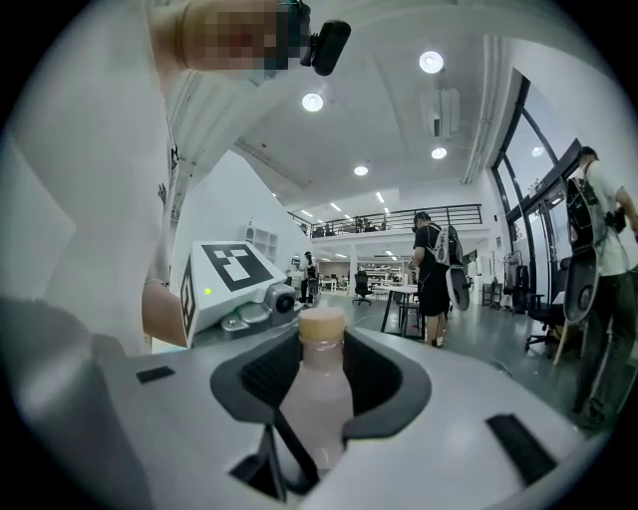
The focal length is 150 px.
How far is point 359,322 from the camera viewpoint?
288.5 centimetres

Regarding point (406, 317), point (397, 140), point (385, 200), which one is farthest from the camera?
point (385, 200)

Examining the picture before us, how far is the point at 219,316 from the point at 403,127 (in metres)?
5.90

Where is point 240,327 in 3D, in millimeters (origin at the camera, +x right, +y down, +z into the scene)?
(-60, 53, 95)

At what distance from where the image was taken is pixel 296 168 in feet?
20.41

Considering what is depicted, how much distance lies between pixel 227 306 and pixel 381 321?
11.330ft

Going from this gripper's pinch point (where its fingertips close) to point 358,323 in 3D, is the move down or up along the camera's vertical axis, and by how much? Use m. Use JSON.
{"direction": "down", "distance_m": 1.325}

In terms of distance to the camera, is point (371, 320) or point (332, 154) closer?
point (371, 320)

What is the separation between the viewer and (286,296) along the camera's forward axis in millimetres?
132

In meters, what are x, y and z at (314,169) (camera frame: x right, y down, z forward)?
(-0.388, -3.799, 6.191)

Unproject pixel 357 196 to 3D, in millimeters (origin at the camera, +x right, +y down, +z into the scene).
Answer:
(1646, -2809, 6905)

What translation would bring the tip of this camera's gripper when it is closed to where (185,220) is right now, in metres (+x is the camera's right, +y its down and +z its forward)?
(-2.450, -0.668, 2.007)

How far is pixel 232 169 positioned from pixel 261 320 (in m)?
4.15

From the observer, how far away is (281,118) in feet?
12.02

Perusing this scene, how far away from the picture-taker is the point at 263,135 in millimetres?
4365

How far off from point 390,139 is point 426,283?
5113 millimetres

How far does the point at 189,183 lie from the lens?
6.476ft

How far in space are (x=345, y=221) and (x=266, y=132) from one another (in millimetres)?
5129

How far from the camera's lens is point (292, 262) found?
474.0 cm

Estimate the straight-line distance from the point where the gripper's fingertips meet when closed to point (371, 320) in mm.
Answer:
3417

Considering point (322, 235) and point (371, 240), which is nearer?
point (371, 240)

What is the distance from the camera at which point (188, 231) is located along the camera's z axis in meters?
2.18

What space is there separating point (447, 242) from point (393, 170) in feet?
18.23

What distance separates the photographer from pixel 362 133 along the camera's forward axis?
13.531 ft

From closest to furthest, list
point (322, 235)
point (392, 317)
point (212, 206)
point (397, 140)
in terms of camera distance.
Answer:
point (212, 206) < point (392, 317) < point (397, 140) < point (322, 235)

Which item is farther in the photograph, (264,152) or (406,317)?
(264,152)

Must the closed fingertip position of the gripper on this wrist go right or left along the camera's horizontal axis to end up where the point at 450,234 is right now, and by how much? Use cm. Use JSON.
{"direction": "right", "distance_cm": 139.4}
